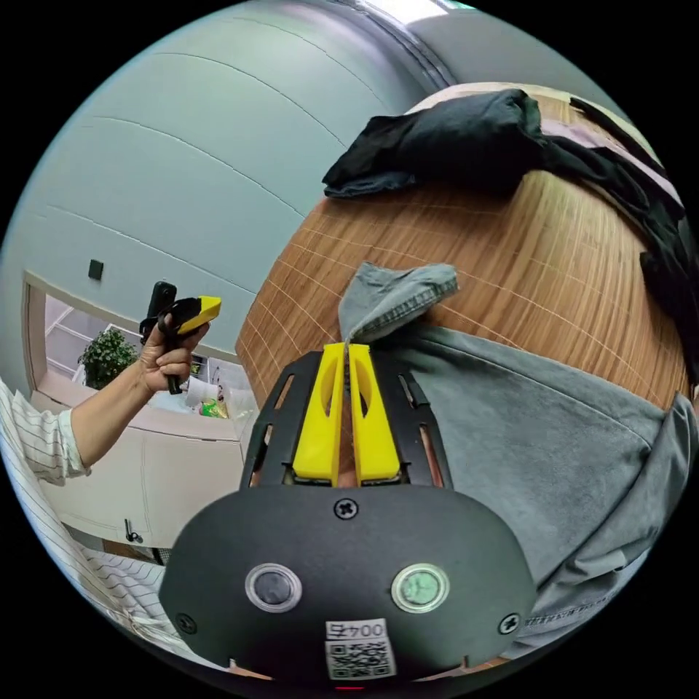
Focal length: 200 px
The spot at <373, 211> and the spot at <525, 341>: which of them is farther from the lens? Answer: the spot at <373, 211>
What depth would a depth sensor at the camera report for the spot at <223, 447> (cm)? No need to be exact. Don't use digits. Answer: one hundred seventy-eight centimetres
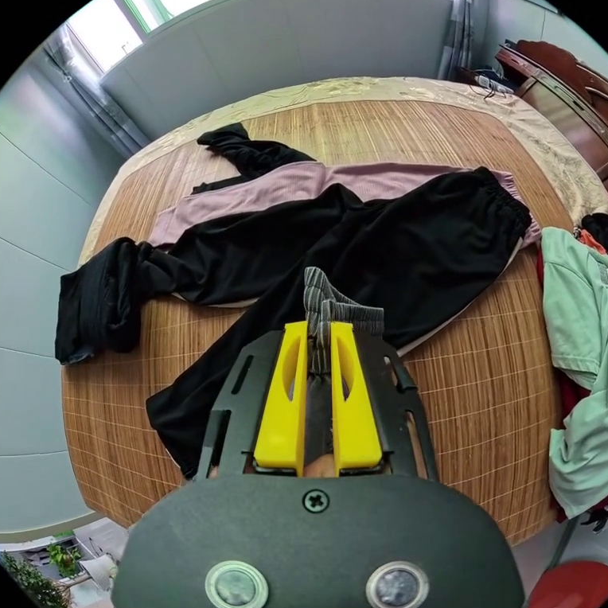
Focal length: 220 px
What depth would a depth sensor at the camera report for the spot at <266, 328> (cm)? No need to be exact. Don't use digits. Answer: forty-four centimetres
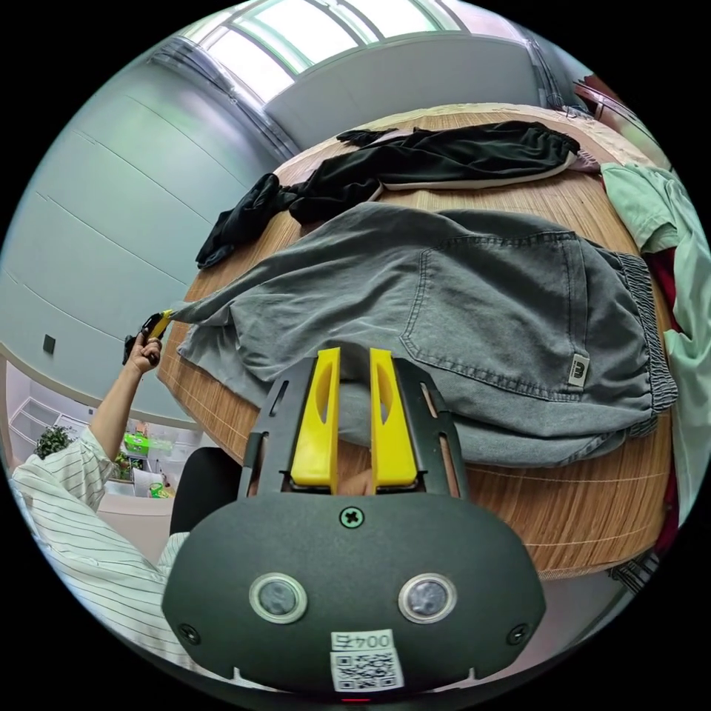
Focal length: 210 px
What depth would a depth sensor at the camera report for the spot at <292, 216> (cm)? No need to be exact. Don't use digits. Answer: forty-seven centimetres
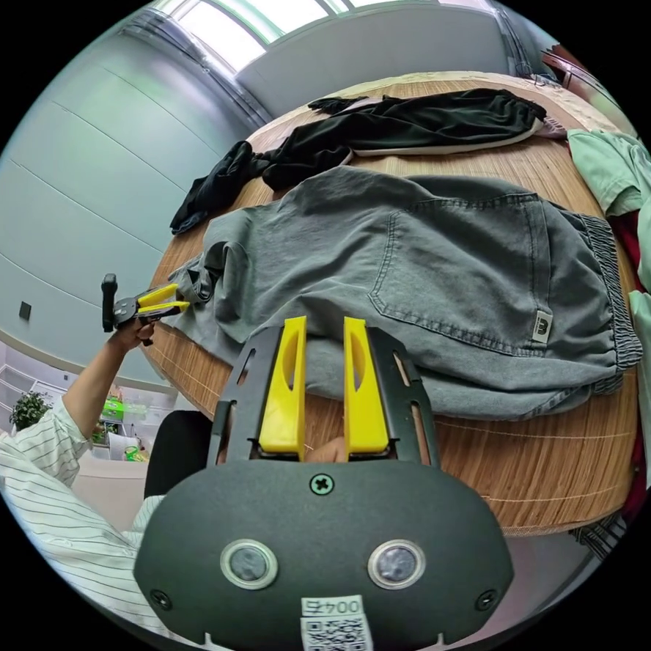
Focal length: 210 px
What depth would a depth sensor at the camera report for the spot at <236, 254> (cm)? No need to be exact. Don't use digits. Answer: thirty-seven centimetres
